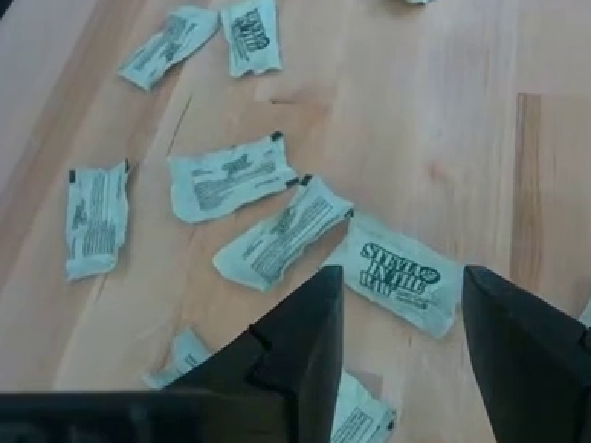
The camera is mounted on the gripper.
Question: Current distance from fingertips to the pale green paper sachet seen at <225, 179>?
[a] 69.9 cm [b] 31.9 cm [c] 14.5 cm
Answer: c

